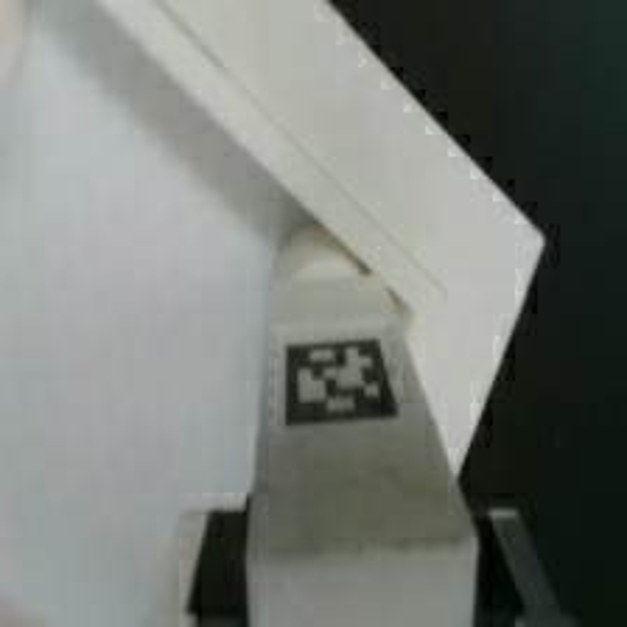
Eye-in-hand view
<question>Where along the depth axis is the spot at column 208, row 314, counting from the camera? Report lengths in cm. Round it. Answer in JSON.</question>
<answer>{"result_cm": 15}</answer>
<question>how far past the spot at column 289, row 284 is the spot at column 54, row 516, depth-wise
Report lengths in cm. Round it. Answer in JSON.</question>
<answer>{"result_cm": 5}</answer>
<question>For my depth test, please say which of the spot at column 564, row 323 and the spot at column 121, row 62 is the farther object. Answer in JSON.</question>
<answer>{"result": "spot at column 564, row 323"}</answer>
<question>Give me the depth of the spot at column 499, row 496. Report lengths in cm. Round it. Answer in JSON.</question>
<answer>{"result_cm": 17}</answer>
